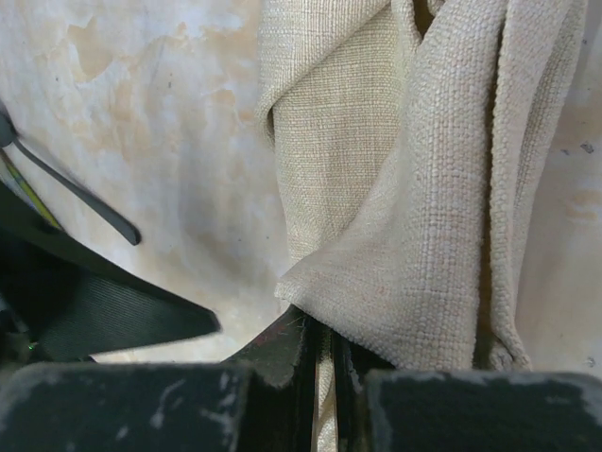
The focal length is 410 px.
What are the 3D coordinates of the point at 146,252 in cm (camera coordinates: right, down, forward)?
(-8.9, 1.5, 24.7)

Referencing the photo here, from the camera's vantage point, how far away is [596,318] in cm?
10.5

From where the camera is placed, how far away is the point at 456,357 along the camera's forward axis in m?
0.086

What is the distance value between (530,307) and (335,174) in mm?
75

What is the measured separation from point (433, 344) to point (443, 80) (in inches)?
2.41

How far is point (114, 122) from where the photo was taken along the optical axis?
231 millimetres

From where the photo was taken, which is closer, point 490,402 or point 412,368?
point 490,402

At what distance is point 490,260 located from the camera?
0.090m

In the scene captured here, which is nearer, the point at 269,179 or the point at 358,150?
the point at 358,150

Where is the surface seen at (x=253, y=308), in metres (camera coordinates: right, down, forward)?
(-0.022, 0.040, 0.199)

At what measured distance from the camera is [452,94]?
0.306 feet

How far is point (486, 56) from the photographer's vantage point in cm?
9.1

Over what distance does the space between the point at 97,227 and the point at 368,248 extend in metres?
0.220

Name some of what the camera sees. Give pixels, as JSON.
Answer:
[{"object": "rainbow-tinted utensil", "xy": [22, 186]}, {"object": "cloth", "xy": [412, 236]}]

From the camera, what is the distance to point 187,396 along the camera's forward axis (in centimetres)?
3.3

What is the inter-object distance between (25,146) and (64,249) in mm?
193

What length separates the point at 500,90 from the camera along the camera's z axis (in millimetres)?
89

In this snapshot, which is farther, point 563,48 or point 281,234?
point 281,234
